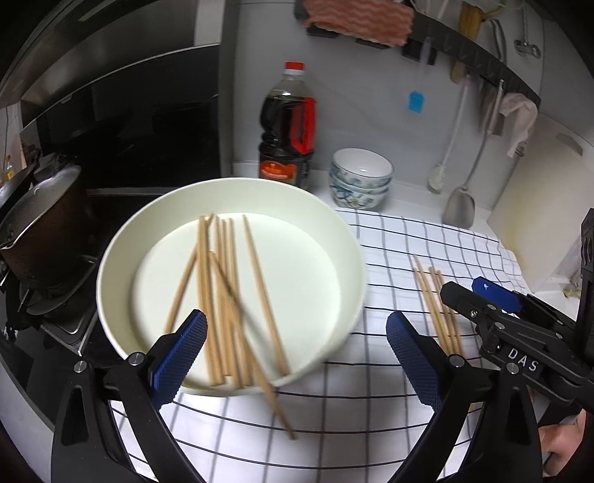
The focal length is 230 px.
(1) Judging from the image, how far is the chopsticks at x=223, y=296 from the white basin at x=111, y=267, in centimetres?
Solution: roughly 14 cm
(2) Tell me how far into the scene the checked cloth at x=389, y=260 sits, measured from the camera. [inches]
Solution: roughly 14 in
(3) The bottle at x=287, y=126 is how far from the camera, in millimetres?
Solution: roughly 332 mm
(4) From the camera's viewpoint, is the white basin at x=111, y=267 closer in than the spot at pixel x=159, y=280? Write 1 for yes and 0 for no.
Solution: 1
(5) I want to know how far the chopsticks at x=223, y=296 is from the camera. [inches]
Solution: roughly 9 in
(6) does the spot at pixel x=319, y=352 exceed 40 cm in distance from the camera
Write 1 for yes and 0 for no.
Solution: 0
